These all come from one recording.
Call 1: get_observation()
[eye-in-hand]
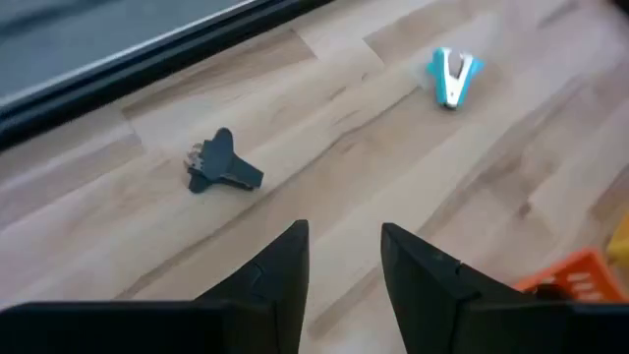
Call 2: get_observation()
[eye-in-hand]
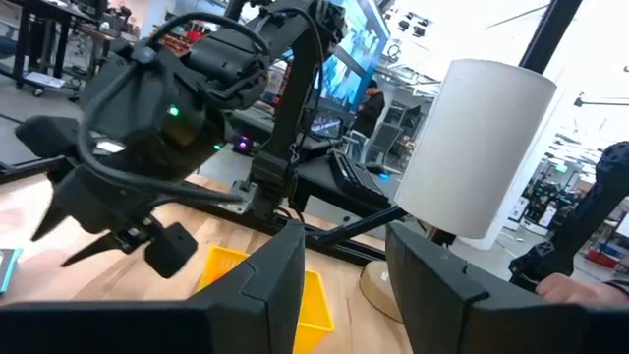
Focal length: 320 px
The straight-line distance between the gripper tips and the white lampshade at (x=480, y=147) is 0.416 meters.
